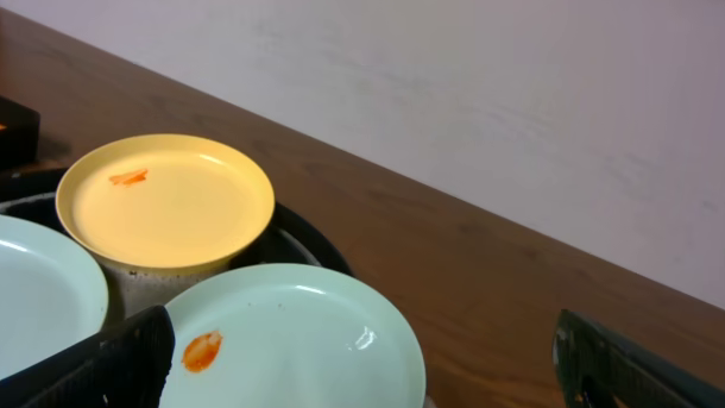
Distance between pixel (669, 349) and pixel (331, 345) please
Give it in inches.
Estimated: 16.1 inches.
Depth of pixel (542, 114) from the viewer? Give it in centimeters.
The camera is 53.3 centimeters from pixel (542, 114).
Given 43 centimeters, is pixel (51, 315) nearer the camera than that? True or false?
true
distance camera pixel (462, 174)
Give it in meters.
Approximately 0.599 meters.
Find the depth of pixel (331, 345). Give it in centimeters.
Looks like 29.0 centimeters.
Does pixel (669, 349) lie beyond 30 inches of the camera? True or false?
false
